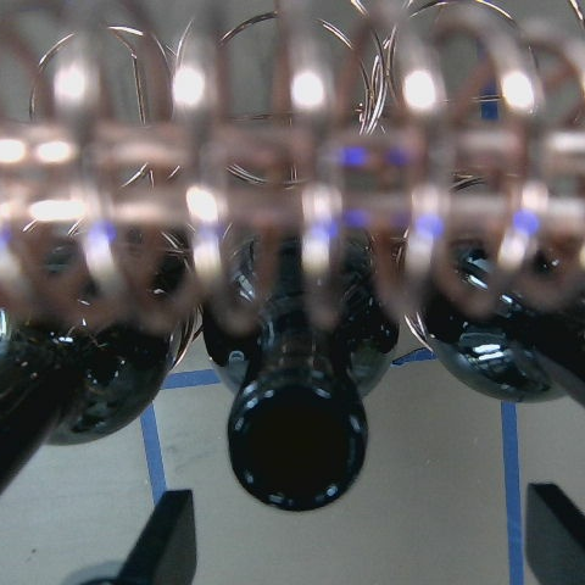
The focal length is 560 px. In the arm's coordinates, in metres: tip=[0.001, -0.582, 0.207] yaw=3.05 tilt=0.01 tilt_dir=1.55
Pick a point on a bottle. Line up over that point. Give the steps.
Bottle: at (300, 377)
Where the gripper would land: (334, 351)
Offset right in the image ≈ -0.013 m
Offset up in the image ≈ 0.048 m, after correcting for the viewing angle (in raw pixels, the point is below the landing spot)
Image right, in the arm's axes = (cos(yaw), sin(yaw)) = (cos(3.05), sin(3.05)) = (-0.996, 0.091)
Image up, in the arm's axes = (-sin(yaw), cos(yaw)) = (-0.091, -0.996)
Move = offset right × image right + offset up × image up = -0.013 × (-0.996, 0.091) + 0.048 × (-0.091, -0.996) = (0.009, -0.049) m
Goal = tip + move = (0.001, -0.582) + (0.009, -0.049) = (0.010, -0.631) m
Distance to move = √(0.009² + (-0.049)²) = 0.050 m
Lined up to begin with (within 0.02 m)? 0.050 ≥ 0.02, so no
